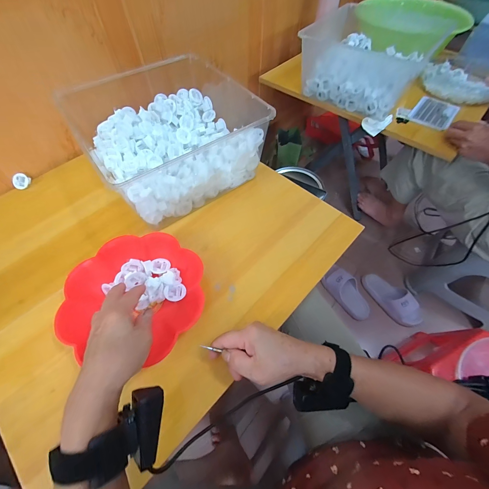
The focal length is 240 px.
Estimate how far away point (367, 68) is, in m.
0.608
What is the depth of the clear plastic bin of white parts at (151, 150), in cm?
49.1
